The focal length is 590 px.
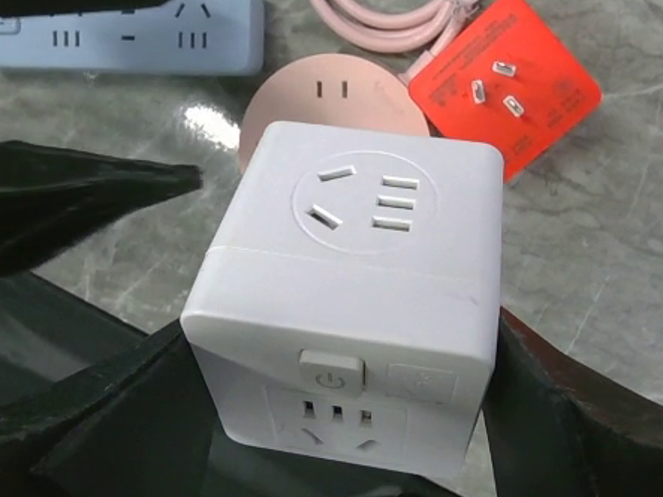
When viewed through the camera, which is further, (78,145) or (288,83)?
(78,145)

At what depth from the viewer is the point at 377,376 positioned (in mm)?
111

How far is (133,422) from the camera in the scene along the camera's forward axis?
0.314 feet

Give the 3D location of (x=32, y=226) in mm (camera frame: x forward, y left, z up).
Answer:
(196, 97, 7)

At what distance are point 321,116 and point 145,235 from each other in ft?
0.471

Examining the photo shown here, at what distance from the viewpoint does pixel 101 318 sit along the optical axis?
39.0 cm

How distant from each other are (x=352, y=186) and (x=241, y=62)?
0.191 metres

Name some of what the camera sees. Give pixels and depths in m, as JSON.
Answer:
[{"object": "white cube", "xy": [353, 289], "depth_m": 0.110}]

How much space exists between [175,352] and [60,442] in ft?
0.130

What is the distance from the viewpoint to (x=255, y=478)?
0.394 meters

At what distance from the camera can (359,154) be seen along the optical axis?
0.134 meters

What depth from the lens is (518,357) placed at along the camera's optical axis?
0.338 ft

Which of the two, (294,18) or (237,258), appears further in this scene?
(294,18)

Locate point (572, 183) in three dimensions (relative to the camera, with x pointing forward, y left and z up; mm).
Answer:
(300, -126, 34)

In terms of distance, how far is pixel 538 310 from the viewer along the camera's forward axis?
32.3 cm

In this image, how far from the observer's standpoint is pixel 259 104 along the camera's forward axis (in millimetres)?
297

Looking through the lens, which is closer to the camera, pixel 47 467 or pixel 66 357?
pixel 47 467

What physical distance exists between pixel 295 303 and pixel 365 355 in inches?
0.63
